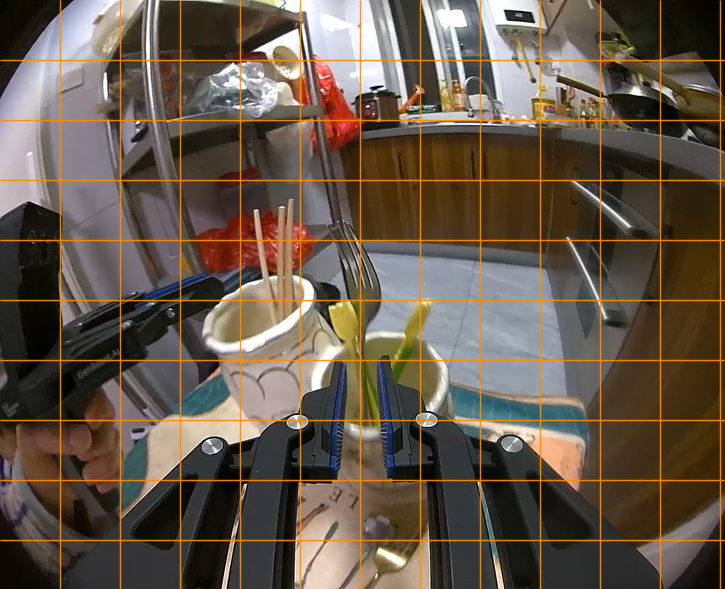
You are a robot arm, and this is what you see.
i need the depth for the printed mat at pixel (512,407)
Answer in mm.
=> About 237 mm from the camera.
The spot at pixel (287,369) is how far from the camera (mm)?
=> The camera is 160 mm from the spot at pixel (287,369).
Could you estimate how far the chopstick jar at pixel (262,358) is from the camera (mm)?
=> It's about 152 mm away.
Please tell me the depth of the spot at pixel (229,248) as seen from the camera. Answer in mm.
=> Somewhere near 660 mm.
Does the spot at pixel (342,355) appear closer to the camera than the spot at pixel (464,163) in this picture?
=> yes
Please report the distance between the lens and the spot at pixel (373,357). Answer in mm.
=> Estimated at 186 mm.
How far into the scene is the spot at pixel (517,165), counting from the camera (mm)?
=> 1135 mm, roughly.
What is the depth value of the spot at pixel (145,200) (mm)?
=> Somewhere near 616 mm.
